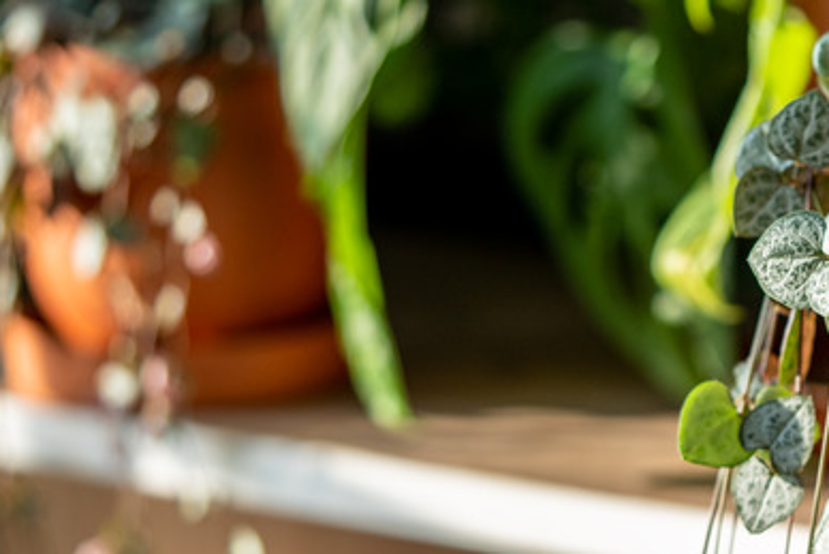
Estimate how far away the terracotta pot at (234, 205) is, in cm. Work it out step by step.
Endpoints: (16, 229), (322, 229)
True size ≈ 8.8 cm
Apparent size = 322 - 16 = 306 px
Focal length ≈ 4020 px
Distance from the camera = focal length · true size / apparent size = 4020 · 8.8 / 306 = 115.6 cm
